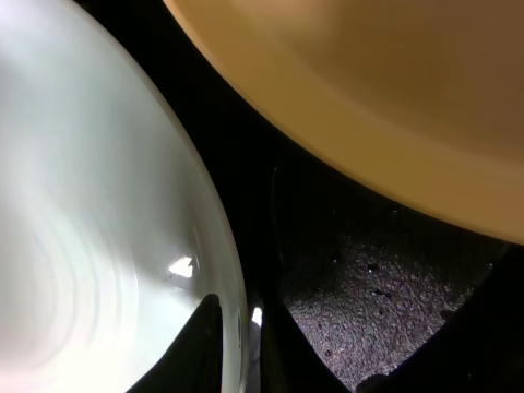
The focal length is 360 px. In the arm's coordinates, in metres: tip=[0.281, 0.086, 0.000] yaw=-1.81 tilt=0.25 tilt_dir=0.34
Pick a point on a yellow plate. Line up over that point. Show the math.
Yellow plate: at (415, 99)
Where the gripper would land: (237, 321)
Offset right in the image ~ 0.035 m
Offset up in the image ~ 0.058 m
Image right, in the arm's axes = (cos(yaw), sin(yaw)) = (cos(-1.81), sin(-1.81)) = (-0.237, -0.972)
Image up, in the arm's axes = (-sin(yaw), cos(yaw)) = (0.972, -0.237)
Move = offset right * image right + offset up * image up = 0.035 * (-0.237, -0.972) + 0.058 * (0.972, -0.237) = (0.048, -0.048) m
New position = tip + move = (0.281, 0.086) + (0.048, -0.048) = (0.329, 0.038) m
Distance to move = sqrt(0.048**2 + (-0.048)**2) = 0.068 m
Lined up before the move (within 0.02 m)? 0.068 >= 0.02, so no
